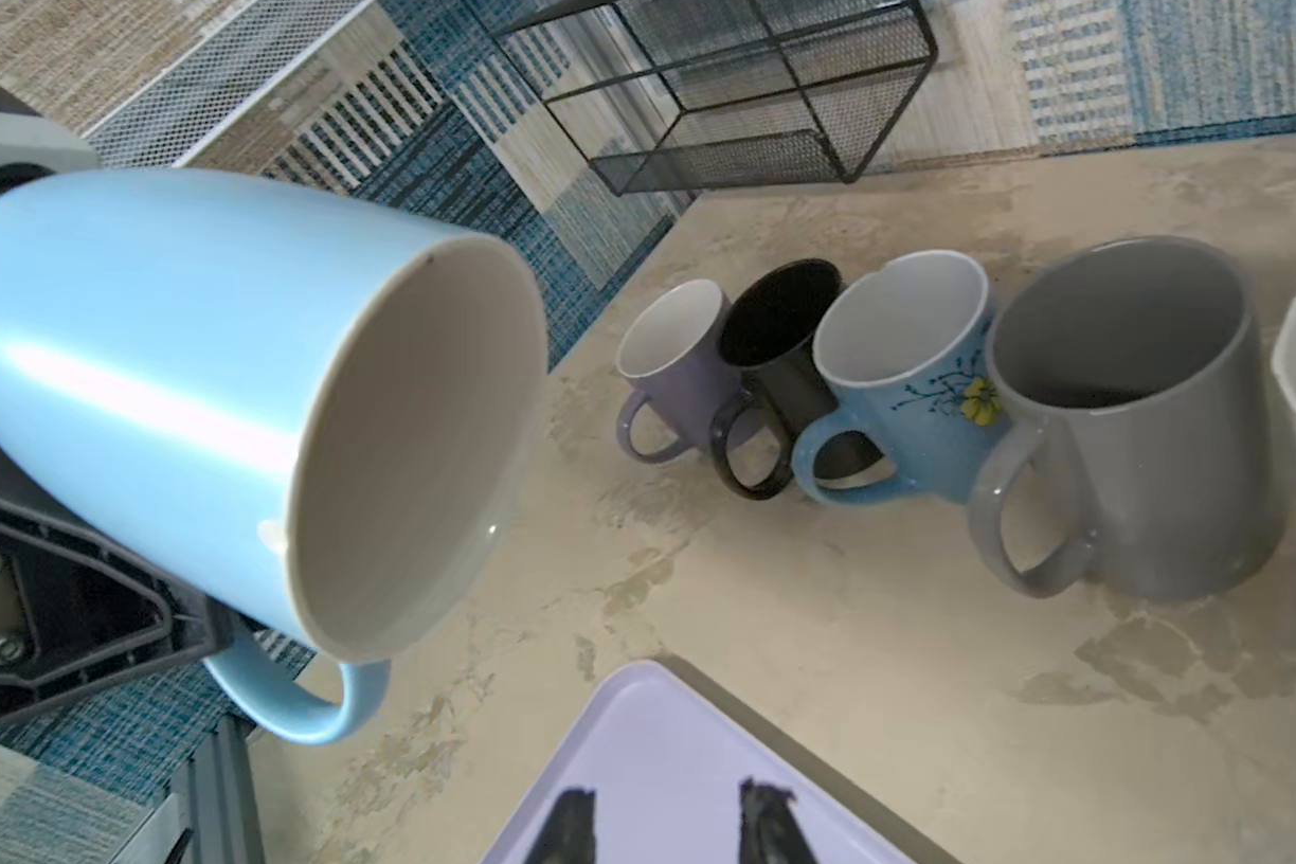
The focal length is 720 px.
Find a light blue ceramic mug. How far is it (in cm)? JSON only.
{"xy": [137, 371], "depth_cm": 11.8}
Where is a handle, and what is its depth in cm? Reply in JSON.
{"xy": [315, 714], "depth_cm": 16.7}
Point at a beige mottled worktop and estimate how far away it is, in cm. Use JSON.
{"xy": [765, 592], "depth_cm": 41.3}
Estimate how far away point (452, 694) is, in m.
0.523
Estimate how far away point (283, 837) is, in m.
0.534
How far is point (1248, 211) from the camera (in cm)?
38.2
